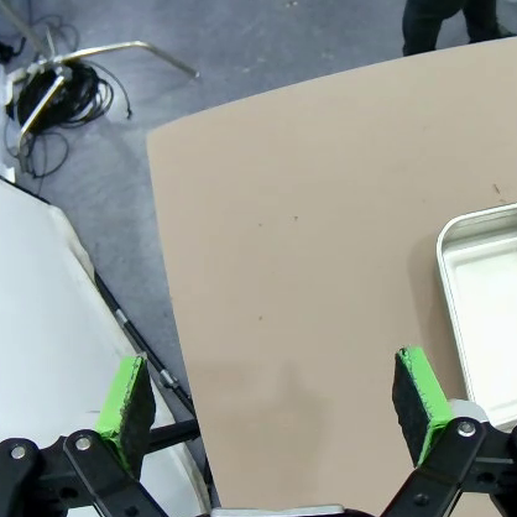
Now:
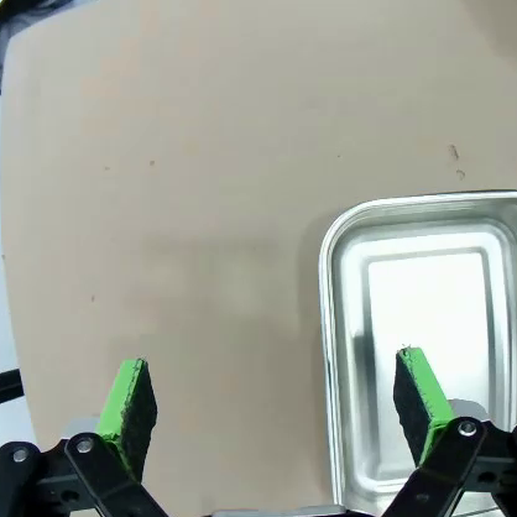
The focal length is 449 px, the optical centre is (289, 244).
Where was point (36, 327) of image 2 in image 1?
[206, 350]
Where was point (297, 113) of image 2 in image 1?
[391, 175]
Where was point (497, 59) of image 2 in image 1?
[511, 124]
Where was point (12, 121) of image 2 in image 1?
[165, 195]
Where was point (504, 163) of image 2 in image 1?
out of view
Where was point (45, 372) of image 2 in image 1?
[215, 386]
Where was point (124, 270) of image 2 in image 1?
[283, 294]
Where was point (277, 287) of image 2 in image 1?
[398, 290]
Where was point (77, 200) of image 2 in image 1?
[236, 249]
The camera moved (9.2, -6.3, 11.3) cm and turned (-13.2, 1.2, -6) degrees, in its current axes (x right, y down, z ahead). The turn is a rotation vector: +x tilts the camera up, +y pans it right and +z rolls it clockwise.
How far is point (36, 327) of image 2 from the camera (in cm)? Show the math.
Same point in image 1: (206, 350)
Lens distortion: too large to triangulate
Estimated depth ~ 27.9 cm
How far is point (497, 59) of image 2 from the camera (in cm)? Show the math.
Same point in image 1: (511, 124)
Lens distortion: too large to triangulate
Estimated depth ~ 25.9 cm
